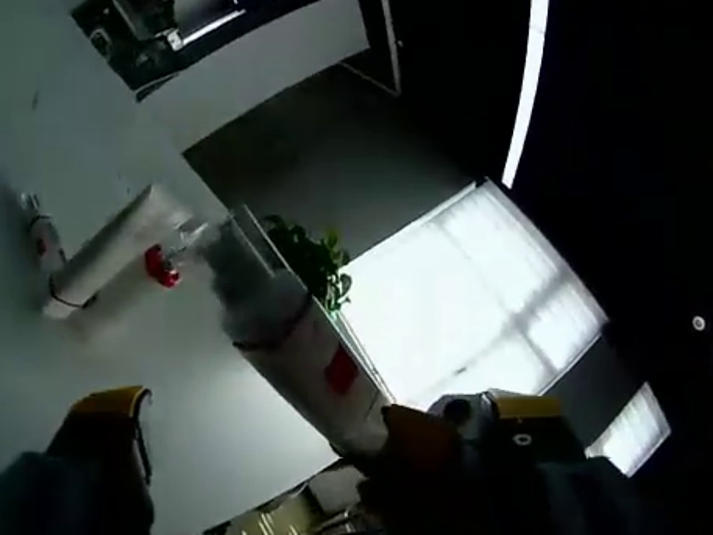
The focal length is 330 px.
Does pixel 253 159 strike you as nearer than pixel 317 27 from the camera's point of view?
No

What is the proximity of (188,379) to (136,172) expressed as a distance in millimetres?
489

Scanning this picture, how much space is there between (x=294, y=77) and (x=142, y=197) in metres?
3.202

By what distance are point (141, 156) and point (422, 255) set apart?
2.304 metres

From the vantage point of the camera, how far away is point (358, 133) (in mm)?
3202

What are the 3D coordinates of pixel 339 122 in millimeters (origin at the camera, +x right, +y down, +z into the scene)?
(-160, -1551, 3289)

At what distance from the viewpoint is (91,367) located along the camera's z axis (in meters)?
0.239

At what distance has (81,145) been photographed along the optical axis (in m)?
0.392

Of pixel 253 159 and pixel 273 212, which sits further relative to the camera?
pixel 253 159

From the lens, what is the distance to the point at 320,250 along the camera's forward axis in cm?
108.1

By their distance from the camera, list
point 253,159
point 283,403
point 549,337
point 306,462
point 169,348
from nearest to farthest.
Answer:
point 169,348 < point 306,462 < point 283,403 < point 549,337 < point 253,159

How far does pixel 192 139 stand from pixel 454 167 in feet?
8.358

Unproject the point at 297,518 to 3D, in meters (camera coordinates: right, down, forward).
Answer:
(-0.324, 1.643, 1.655)

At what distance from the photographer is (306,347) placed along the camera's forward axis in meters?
0.107

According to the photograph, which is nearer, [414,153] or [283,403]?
[283,403]

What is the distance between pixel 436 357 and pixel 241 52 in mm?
2990

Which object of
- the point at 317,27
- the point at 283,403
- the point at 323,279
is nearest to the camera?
the point at 283,403

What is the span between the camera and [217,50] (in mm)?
2160

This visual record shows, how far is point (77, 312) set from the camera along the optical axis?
0.248 meters

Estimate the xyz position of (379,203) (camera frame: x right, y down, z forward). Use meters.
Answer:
(0.212, -0.563, 2.878)

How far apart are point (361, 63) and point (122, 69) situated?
2.778 meters

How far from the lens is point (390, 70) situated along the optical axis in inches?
119.78

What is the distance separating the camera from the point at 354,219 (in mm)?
2846
